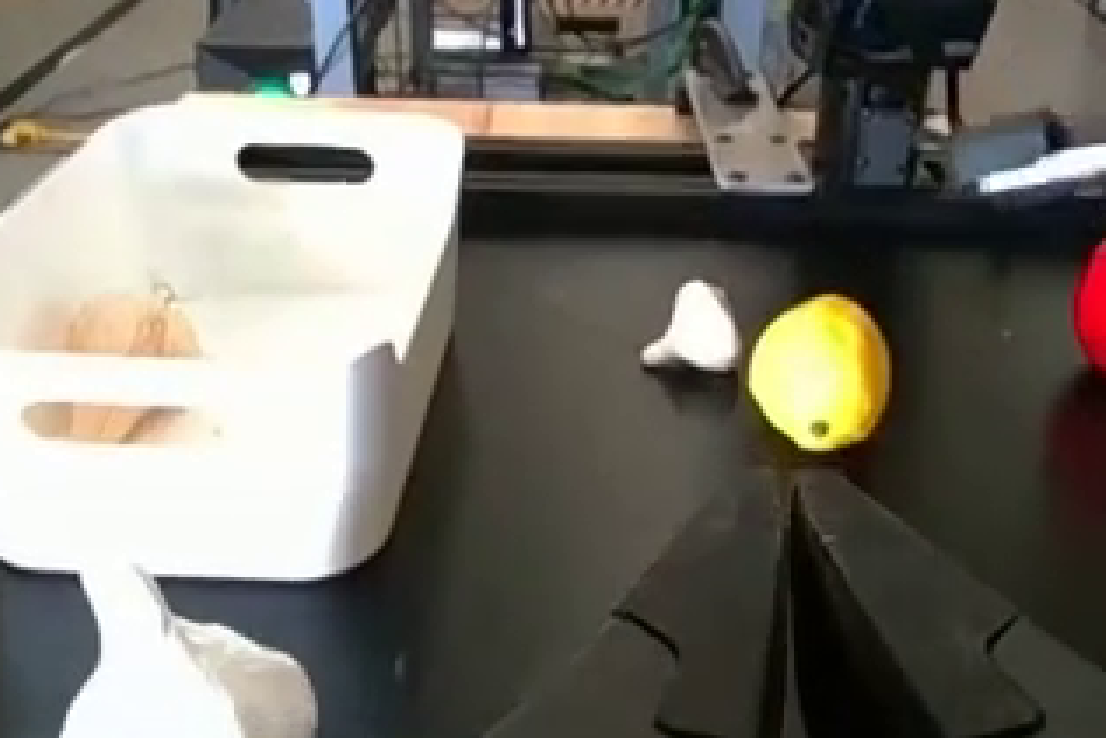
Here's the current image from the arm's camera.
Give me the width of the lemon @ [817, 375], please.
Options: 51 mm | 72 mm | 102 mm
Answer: 51 mm
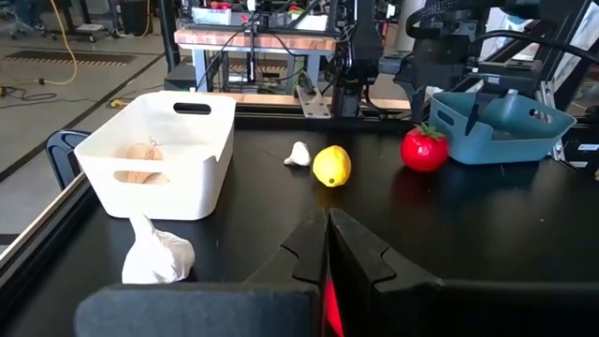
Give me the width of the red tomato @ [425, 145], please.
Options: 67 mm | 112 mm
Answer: 67 mm
